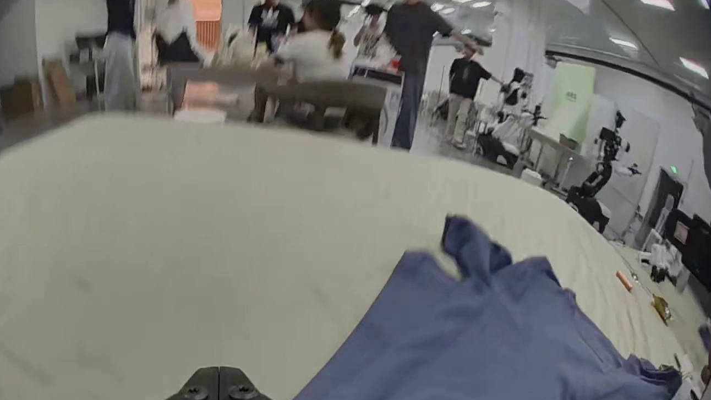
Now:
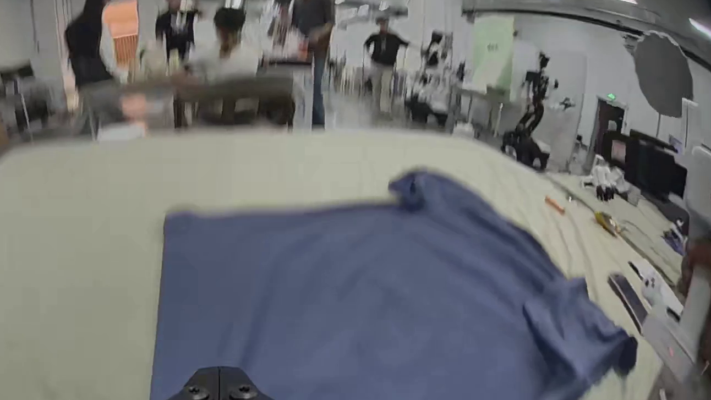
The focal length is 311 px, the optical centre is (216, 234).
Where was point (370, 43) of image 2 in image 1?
[451, 68]
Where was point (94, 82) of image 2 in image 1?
[178, 62]
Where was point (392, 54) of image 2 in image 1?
[473, 84]
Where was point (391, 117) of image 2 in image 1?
[462, 149]
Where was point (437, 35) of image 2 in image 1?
[520, 73]
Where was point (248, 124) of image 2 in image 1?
[331, 130]
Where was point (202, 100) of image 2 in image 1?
[285, 99]
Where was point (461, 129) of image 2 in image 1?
[530, 175]
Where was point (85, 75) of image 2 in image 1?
[169, 53]
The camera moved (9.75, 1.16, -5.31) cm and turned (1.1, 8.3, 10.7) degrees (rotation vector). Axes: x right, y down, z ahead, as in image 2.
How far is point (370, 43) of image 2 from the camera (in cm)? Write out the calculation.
Same point in image 1: (451, 68)
Lens distortion: too large to triangulate
Depth by eye ≈ 415.8 cm
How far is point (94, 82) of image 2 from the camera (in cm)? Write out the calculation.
Same point in image 1: (178, 62)
Lens distortion: too large to triangulate
Depth by eye ≈ 181.9 cm
